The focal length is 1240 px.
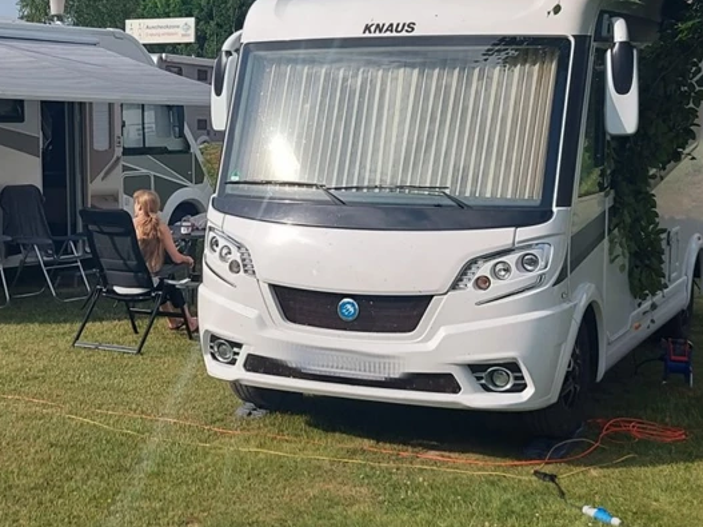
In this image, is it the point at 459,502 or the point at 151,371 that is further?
the point at 151,371

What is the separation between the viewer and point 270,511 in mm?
5468

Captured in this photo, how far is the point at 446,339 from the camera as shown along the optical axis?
240 inches

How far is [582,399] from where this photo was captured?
22.1 feet

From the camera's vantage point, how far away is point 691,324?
1034 centimetres

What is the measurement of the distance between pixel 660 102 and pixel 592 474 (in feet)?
8.54

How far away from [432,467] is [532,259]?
1161 millimetres

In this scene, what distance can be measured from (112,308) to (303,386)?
5.05m

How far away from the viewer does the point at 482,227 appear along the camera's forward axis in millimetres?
6142

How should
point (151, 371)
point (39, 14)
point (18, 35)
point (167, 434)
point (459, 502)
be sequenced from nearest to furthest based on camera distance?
point (459, 502) → point (167, 434) → point (151, 371) → point (18, 35) → point (39, 14)

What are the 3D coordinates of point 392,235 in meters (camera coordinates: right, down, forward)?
(0.20, -0.14, 6.19)

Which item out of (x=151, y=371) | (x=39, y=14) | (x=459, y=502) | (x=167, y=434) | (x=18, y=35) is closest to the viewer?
(x=459, y=502)

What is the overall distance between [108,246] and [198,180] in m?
5.57

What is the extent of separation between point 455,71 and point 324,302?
55.3 inches

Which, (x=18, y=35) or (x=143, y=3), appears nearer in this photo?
(x=18, y=35)

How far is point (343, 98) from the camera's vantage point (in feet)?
22.0

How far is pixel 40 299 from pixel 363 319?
5975 mm

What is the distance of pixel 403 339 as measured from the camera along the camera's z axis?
6180 mm

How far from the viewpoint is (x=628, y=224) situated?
7253 mm

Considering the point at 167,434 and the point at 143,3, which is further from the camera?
the point at 143,3

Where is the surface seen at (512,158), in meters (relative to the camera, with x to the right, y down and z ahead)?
(0.82, -0.54, 6.33)

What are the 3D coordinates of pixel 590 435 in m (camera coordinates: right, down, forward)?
(1.32, 0.95, 6.96)

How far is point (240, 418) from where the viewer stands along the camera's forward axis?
7.16m
